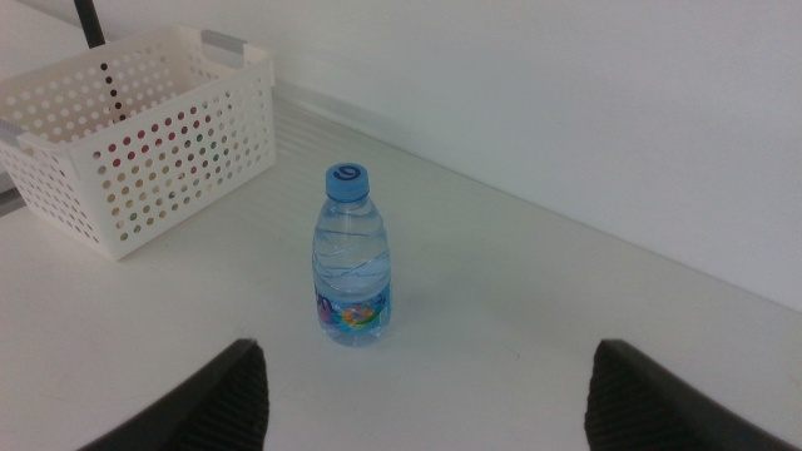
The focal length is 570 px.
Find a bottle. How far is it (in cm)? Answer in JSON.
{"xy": [348, 244], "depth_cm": 41.8}
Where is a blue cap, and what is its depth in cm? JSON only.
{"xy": [346, 174], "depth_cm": 41.2}
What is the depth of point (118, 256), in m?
0.58
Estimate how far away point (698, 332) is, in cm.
52.3
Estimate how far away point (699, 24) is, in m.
0.47
